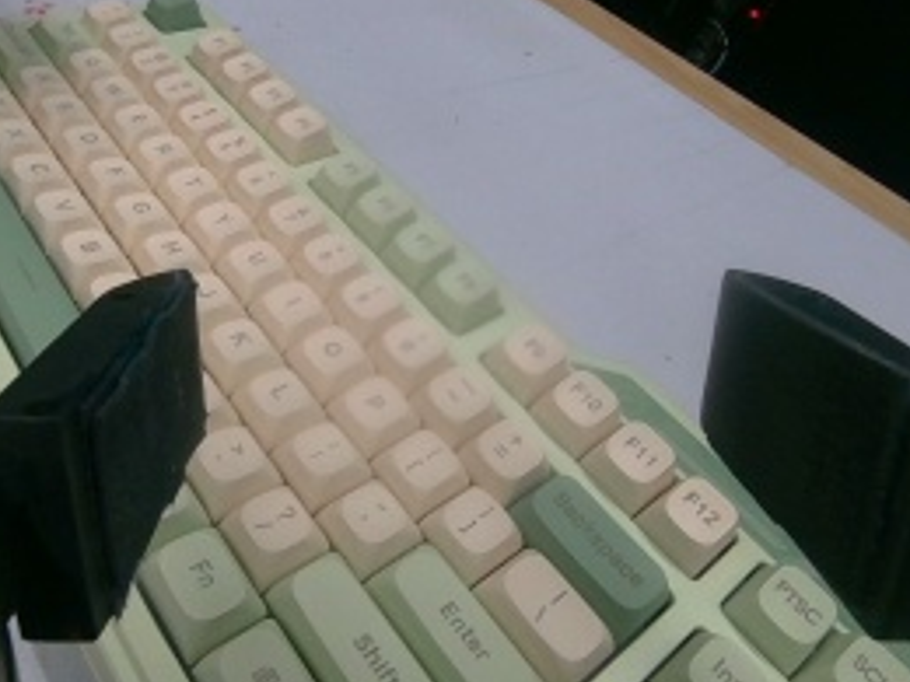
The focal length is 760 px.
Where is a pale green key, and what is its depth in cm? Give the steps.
Position in the image: (481, 673)
Edge pixels: (429, 669), (491, 619)
Size in pixels = √((491 - 429)² + (669 - 619)²) = 80 px
Actual size ≈ 1.6 cm
Distance = focal length × actual size / size in pixels = 760 × 1.6 / 80 = 15.2 cm
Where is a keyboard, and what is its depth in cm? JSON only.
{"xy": [463, 536], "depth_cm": 16.7}
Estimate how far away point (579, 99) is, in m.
0.413
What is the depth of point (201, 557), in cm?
15.2
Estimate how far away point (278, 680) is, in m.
0.139
